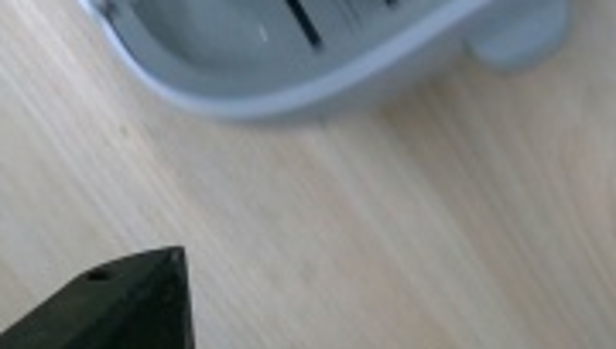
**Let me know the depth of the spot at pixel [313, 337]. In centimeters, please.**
Estimated at 19.7 centimeters.

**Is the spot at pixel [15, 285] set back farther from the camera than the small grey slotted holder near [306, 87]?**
yes

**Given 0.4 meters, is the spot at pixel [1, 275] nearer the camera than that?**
yes

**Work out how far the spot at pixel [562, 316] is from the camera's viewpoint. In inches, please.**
7.3 inches from the camera.

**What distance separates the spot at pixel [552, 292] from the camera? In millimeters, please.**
185 millimeters from the camera.

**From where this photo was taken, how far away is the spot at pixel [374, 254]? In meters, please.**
I'd say 0.193 meters.

